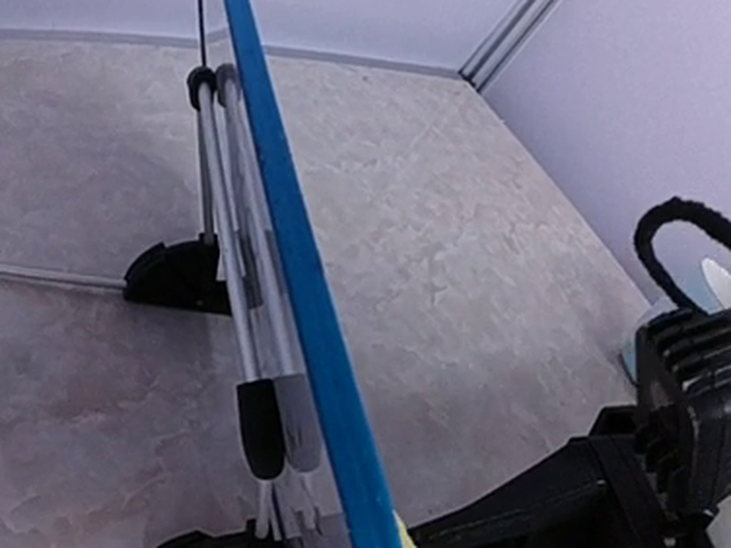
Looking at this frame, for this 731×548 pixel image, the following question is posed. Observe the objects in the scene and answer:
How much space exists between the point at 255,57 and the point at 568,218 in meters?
0.62

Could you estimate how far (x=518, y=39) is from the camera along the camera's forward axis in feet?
2.70

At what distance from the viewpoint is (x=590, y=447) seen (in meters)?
0.21

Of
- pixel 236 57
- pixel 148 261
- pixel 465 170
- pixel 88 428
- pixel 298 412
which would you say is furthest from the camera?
pixel 465 170

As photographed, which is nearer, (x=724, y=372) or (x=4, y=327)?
(x=724, y=372)

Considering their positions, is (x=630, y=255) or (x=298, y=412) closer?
(x=298, y=412)

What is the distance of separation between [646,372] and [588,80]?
70.3cm

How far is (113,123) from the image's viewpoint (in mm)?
411

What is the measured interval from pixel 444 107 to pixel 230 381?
0.46 meters

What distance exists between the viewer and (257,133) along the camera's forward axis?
0.380 ft

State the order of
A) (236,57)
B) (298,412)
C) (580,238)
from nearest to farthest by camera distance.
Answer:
(298,412) → (236,57) → (580,238)

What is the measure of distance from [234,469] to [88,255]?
0.437 feet

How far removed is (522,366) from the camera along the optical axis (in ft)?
1.58

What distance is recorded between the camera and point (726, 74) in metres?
0.66

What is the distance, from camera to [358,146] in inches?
21.80

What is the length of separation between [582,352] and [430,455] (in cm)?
21.9

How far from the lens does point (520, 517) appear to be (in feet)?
0.66

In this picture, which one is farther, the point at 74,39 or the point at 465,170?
the point at 465,170

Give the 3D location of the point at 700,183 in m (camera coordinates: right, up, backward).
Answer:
(0.374, 0.103, -0.703)

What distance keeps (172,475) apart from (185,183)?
194 mm

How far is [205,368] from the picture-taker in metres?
0.33

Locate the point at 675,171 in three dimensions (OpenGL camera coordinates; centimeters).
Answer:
(35.1, 11.7, -72.0)

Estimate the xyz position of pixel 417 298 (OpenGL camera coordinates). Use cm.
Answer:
(3.5, -1.6, -46.5)
